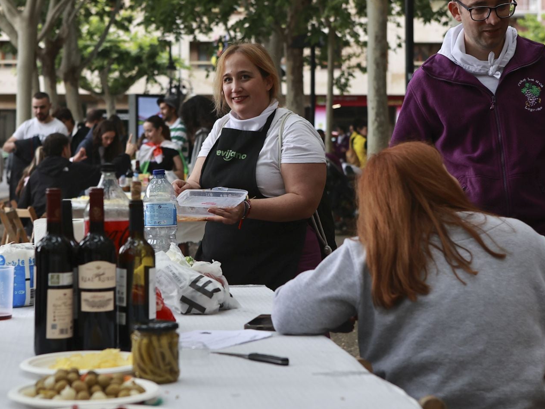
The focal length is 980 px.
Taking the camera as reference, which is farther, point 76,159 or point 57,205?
point 76,159

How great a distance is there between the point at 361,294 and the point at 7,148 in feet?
36.9

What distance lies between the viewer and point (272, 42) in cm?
2727

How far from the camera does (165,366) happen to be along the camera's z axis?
7.90 feet

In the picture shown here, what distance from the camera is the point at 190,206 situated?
4.41 metres

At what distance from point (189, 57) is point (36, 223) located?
61.1m

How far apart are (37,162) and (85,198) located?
147 inches

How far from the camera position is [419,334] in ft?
8.99

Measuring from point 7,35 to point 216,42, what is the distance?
15.2m

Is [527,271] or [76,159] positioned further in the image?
[76,159]

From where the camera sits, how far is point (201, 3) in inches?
898

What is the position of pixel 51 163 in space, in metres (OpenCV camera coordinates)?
(-2.27, -0.42, 10.04)

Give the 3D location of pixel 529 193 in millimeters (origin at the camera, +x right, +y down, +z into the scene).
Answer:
(1000, -44, 3880)

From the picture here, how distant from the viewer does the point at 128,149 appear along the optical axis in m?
14.2

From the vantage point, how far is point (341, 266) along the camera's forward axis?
9.09ft

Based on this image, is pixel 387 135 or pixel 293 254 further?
pixel 387 135

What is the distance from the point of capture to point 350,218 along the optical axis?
17307mm

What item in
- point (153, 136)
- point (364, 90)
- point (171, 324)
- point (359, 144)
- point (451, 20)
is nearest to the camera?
point (171, 324)

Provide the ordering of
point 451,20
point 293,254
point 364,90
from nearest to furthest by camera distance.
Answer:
1. point 293,254
2. point 451,20
3. point 364,90

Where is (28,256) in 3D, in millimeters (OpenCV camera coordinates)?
(-904, 192, 3611)

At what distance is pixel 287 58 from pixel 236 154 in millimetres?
20088

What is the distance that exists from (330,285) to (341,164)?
18.3 m

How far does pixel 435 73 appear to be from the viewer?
403cm
